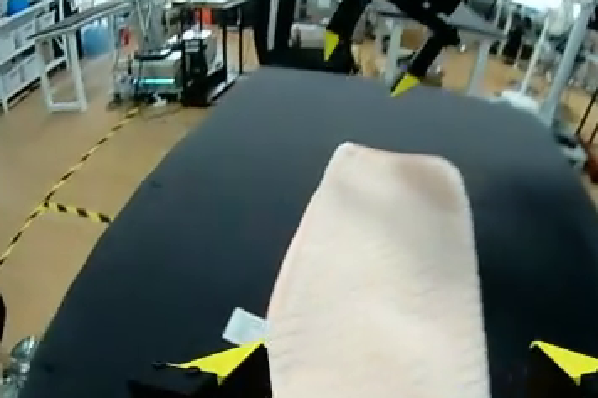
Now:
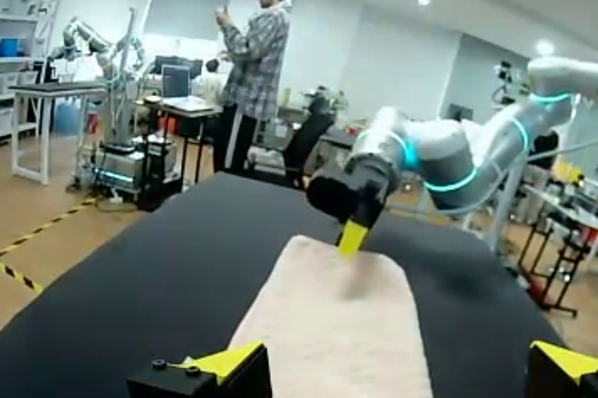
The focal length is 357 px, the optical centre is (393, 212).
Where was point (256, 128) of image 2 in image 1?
[296, 5]
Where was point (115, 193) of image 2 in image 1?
[157, 98]
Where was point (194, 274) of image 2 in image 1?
[237, 200]
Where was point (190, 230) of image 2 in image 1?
[230, 147]
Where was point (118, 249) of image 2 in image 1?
[157, 188]
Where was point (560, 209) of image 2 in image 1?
out of view
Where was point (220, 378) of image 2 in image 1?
on the gripper
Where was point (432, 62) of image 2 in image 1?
out of view
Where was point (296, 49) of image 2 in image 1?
out of view
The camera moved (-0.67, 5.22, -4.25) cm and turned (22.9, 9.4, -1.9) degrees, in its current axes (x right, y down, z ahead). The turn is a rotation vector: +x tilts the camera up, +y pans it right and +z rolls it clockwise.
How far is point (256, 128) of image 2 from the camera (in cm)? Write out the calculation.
In image 1: (296, 5)
Lens distortion: too large to triangulate
Estimated depth ~ 200.1 cm
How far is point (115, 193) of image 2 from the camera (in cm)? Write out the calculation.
In image 1: (157, 98)
Lens distortion: too large to triangulate
Estimated depth ~ 183.5 cm
